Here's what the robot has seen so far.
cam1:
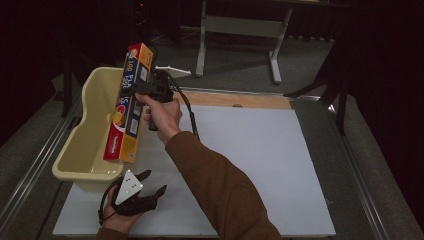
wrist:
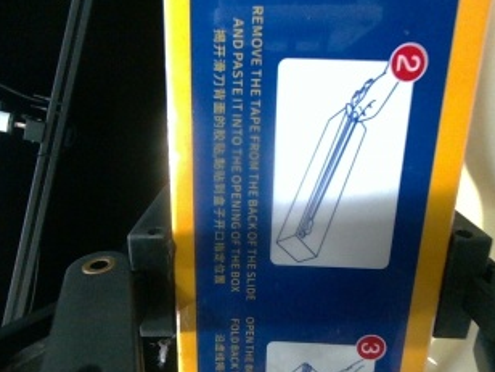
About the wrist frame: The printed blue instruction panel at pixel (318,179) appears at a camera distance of 7 centimetres.
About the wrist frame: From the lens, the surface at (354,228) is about 7 centimetres away.
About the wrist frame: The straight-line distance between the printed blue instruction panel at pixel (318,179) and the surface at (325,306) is 3 centimetres.
